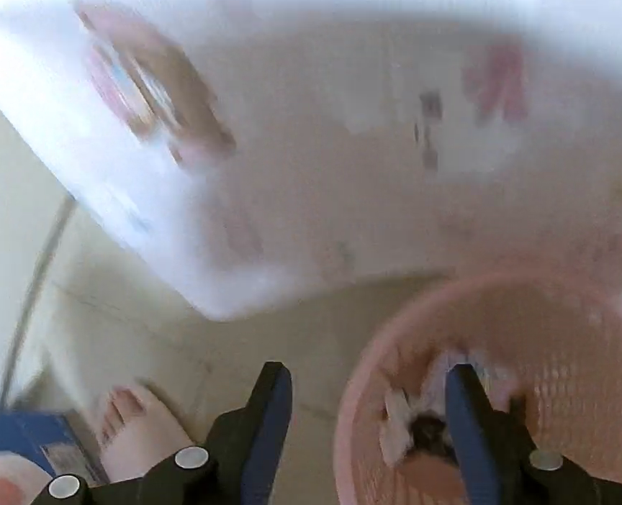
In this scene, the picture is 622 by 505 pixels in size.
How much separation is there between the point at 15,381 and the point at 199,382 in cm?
27.4

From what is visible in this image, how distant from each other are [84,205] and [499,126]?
17.7cm

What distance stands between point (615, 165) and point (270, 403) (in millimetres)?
112

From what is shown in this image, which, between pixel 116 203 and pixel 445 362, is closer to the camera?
pixel 116 203

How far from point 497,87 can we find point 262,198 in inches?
5.27

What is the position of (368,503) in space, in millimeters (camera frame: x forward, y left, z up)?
(258, -34, -167)

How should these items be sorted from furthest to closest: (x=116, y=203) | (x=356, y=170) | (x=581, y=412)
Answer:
(x=581, y=412) → (x=116, y=203) → (x=356, y=170)

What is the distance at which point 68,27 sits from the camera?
106 mm

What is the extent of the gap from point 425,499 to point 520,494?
38.5cm

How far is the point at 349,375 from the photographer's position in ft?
1.527

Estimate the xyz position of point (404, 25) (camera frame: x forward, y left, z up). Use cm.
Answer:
(8.2, -1.8, 4.7)

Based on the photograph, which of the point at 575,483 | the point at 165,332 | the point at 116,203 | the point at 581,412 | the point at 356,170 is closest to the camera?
the point at 575,483

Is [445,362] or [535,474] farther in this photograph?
[445,362]

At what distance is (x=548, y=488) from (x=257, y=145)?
14.4cm

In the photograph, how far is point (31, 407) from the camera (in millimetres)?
488

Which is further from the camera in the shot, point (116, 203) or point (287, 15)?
point (116, 203)

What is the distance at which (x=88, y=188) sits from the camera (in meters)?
0.179

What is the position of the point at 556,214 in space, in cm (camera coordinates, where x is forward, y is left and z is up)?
(14.7, -9.1, 1.5)

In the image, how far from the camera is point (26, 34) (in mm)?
109

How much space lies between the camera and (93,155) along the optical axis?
0.167m

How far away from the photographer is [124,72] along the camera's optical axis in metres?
0.132

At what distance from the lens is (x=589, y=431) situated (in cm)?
31.2

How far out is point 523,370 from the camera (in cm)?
42.3
